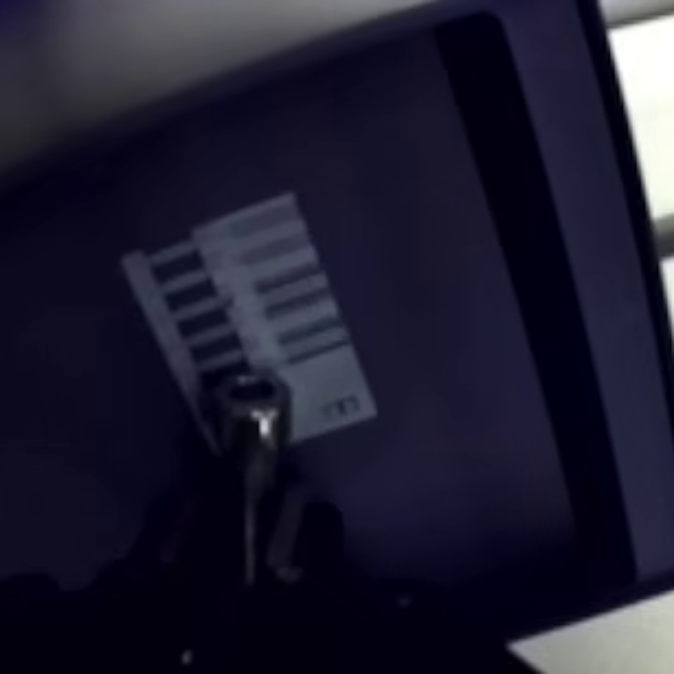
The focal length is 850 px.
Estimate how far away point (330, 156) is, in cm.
14.6
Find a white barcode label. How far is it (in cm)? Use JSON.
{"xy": [236, 299], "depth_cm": 15.8}
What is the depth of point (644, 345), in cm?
14.6
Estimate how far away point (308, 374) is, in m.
0.168
